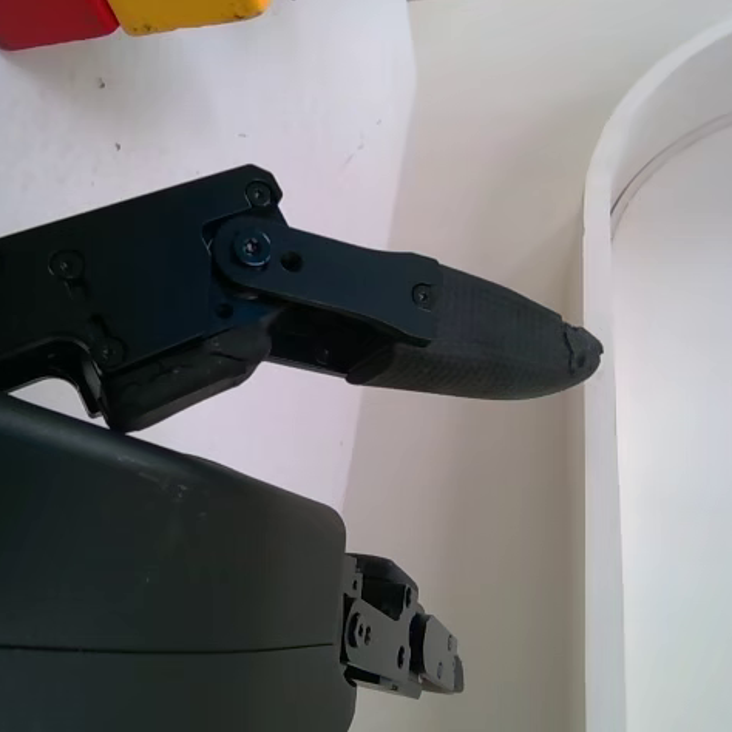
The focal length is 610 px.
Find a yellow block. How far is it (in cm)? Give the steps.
Pixel: (147, 13)
Edge pixels: (115, 13), (261, 13)
Apparent span = 261 - 115 = 146 px
Real span ≈ 4.4 cm
Depth = focal length · real span / apparent span = 610 · 4.4 / 146 = 18.4 cm
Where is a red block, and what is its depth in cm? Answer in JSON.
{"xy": [20, 20], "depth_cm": 18.5}
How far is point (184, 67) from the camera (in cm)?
31.0
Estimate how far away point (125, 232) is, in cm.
8.4
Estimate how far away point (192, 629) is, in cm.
7.2
